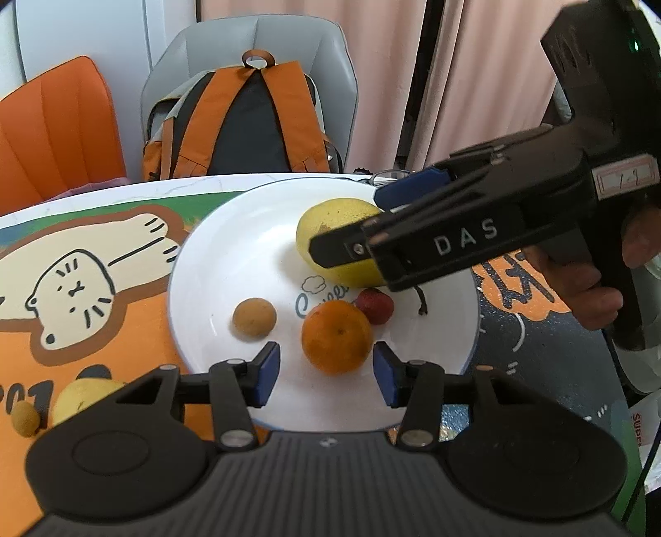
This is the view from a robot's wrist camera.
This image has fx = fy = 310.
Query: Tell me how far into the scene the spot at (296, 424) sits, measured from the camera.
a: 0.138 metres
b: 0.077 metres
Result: a
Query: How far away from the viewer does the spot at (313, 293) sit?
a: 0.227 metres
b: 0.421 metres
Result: a
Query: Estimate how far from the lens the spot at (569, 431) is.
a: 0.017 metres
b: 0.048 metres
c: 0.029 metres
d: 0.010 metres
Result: b
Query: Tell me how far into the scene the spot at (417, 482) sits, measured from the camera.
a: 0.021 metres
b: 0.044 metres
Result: b
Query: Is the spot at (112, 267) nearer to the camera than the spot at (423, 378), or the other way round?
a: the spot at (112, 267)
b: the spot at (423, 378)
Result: b
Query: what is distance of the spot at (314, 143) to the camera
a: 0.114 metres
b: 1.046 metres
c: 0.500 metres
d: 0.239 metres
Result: c
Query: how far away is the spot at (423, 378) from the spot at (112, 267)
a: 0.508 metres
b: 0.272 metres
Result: b
